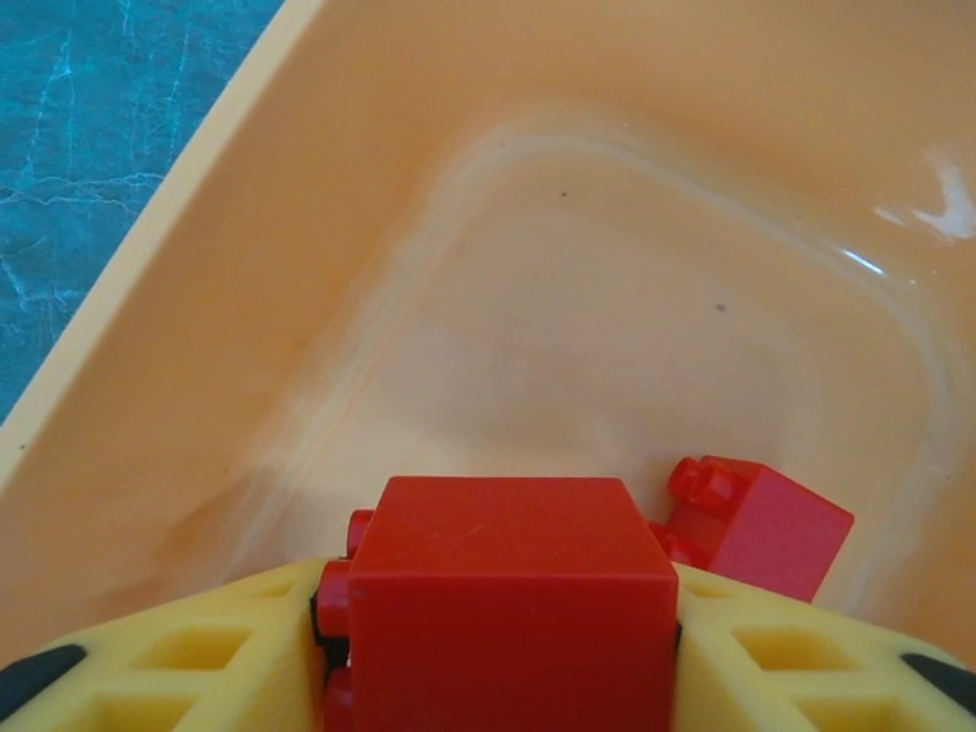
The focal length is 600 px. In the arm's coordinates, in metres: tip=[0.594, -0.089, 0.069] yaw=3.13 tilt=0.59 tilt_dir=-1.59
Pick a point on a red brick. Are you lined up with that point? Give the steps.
Red brick: pixel (504, 557)
Where the gripper would land: (488, 589)
Offset right in the image ≈ 0.002 m
Offset up in the image ≈ 0.009 m
Image right, in the arm's axes = (cos(yaw), sin(yaw)) = (cos(3.13), sin(3.13)) = (-1.000, 0.012)
Image up, in the arm's axes = (-sin(yaw), cos(yaw)) = (-0.012, -1.000)
Move = offset right · image right + offset up · image up = 0.002 · (-1.000, 0.012) + 0.009 · (-0.012, -1.000) = (-0.002, -0.009) m
New position = tip + move = (0.594, -0.089) + (-0.002, -0.009) = (0.592, -0.098) m
Length of the move = √((-0.002)² + (-0.009)²) = 0.009 m
Lined up (within 0.02 m)? 0.009 < 0.02, so yes
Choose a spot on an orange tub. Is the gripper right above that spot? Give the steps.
Orange tub: pixel (641, 229)
Where the gripper would land: (488, 589)
Offset right in the image ≈ 0.037 m
Offset up in the image ≈ 0.073 m
Image right, in the arm's axes = (cos(yaw), sin(yaw)) = (cos(3.13), sin(3.13)) = (-1.000, 0.012)
Image up, in the arm's axes = (-sin(yaw), cos(yaw)) = (-0.012, -1.000)
Move = offset right · image right + offset up · image up = 0.037 · (-1.000, 0.012) + 0.073 · (-0.012, -1.000) = (-0.038, -0.073) m
New position = tip + move = (0.594, -0.089) + (-0.038, -0.073) = (0.556, -0.162) m
Length of the move = √((-0.038)² + (-0.073)²) = 0.082 m
Lined up (within 0.02 m)? 0.082 ≥ 0.02, so no
